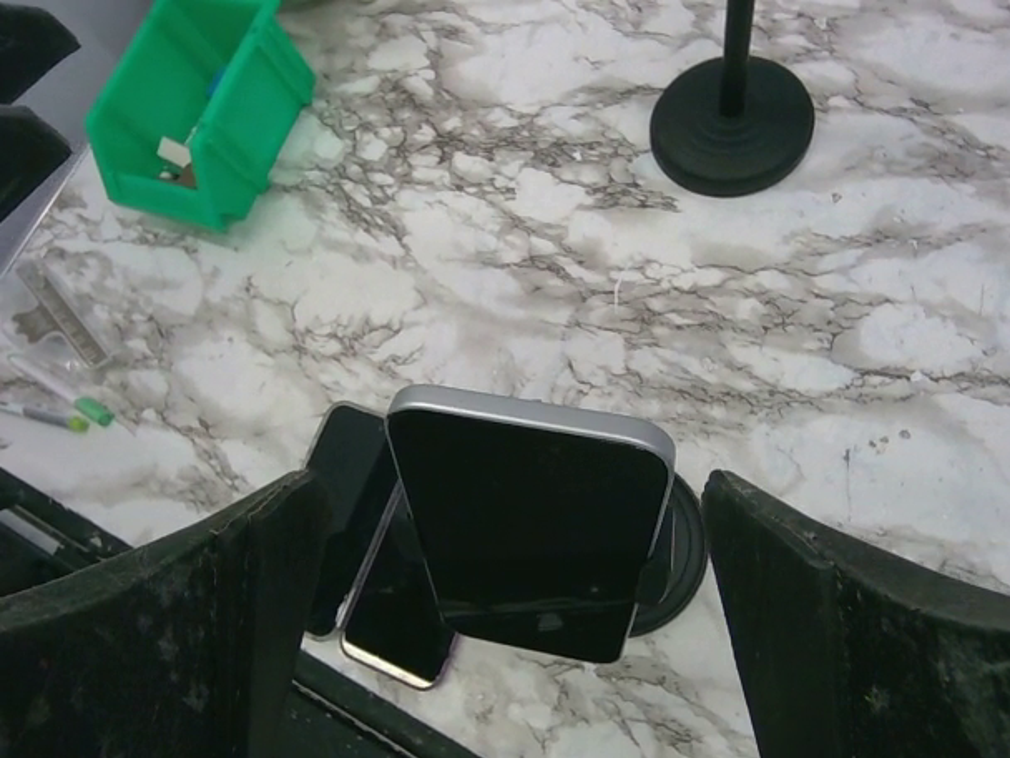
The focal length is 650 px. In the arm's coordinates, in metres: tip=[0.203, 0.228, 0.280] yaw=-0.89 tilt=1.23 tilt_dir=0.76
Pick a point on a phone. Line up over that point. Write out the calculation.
Phone: pixel (537, 499)
Going straight down, the gripper lands at: (530, 505)
Error right in the picture ≈ 0.001 m
Error up in the picture ≈ 0.002 m
Picture right, in the arm's axes = (cos(yaw), sin(yaw)) = (cos(-0.89), sin(-0.89)) = (0.629, -0.777)
Picture up, in the arm's axes = (-sin(yaw), cos(yaw)) = (0.777, 0.629)
Move = error right * picture right + error up * picture up = 0.001 * (0.629, -0.777) + 0.002 * (0.777, 0.629) = (0.002, 0.000) m
Goal = tip + move = (0.203, 0.228) + (0.002, 0.000) = (0.205, 0.228) m
Distance to move = sqrt(0.002^2 + 0.000^2) = 0.002 m
Lined up before the move (within 0.02 m)? 0.002 < 0.02, so yes
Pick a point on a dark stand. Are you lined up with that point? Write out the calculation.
Dark stand: pixel (733, 123)
Going straight down, the gripper lands at: (530, 505)
Error right in the picture ≈ 0.094 m
Error up in the picture ≈ 0.302 m
Picture right, in the arm's axes = (cos(yaw), sin(yaw)) = (cos(-0.89), sin(-0.89)) = (0.629, -0.777)
Picture up, in the arm's axes = (-sin(yaw), cos(yaw)) = (0.777, 0.629)
Move = error right * picture right + error up * picture up = 0.094 * (0.629, -0.777) + 0.302 * (0.777, 0.629) = (0.294, 0.117) m
Goal = tip + move = (0.203, 0.228) + (0.294, 0.117) = (0.497, 0.345) m
Distance to move = sqrt(0.294^2 + 0.117^2) = 0.316 m
Lined up (within 0.02 m)? 0.316 >= 0.02, so no
